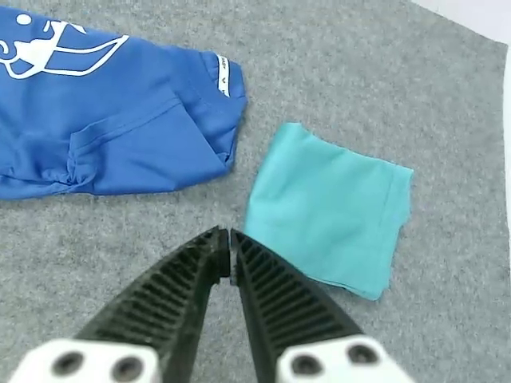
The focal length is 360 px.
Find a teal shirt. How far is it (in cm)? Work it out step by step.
Pixel: (328, 207)
Opposite edges: (255, 180), (397, 238)
Apparent size = sqrt((397 - 255)**2 + (238 - 180)**2) = 153 px
True size ~ 16.6 cm
Depth = focal length * true size / apparent size = 360 * 16.6 / 153 = 39.1 cm
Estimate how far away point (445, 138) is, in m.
0.482
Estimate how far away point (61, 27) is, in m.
0.311
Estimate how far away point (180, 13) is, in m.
0.372
